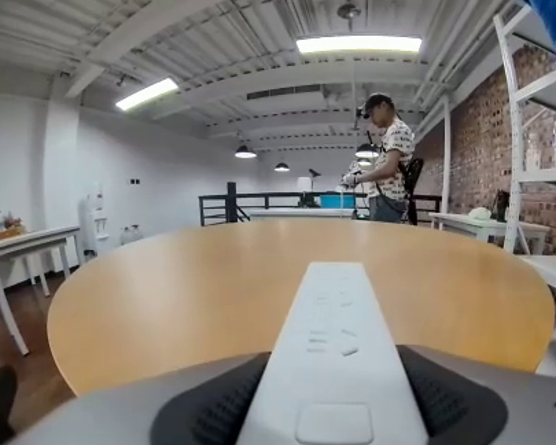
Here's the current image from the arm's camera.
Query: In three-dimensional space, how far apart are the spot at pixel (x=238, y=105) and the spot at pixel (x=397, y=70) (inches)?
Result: 109.5
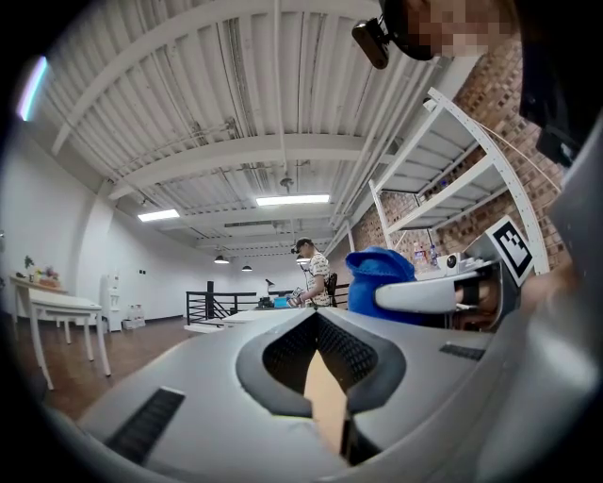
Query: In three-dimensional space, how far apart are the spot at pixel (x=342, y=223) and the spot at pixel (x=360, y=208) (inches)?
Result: 33.3
